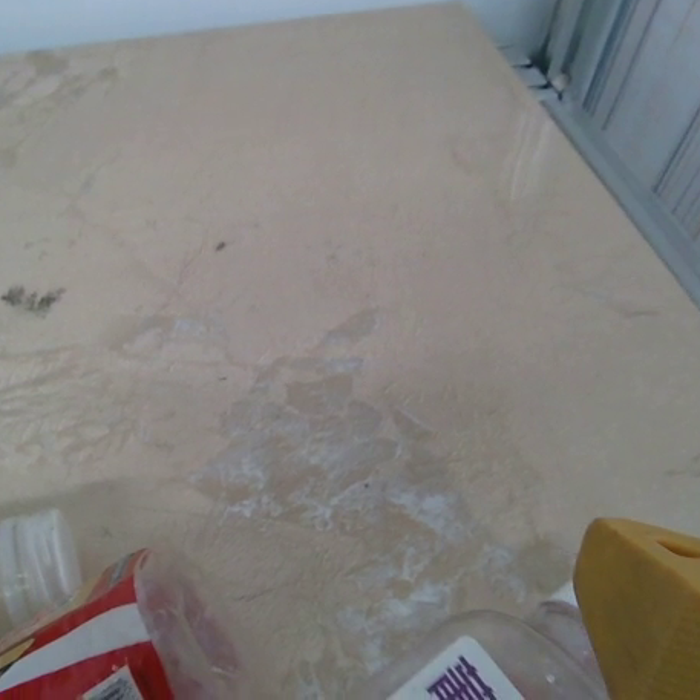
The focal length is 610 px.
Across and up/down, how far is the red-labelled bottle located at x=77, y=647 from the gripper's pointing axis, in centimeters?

5 centimeters left and 6 centimeters down

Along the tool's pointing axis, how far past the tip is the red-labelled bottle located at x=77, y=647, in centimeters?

2 centimeters

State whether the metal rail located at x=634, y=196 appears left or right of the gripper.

right

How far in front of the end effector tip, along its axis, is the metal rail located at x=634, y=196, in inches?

12 inches

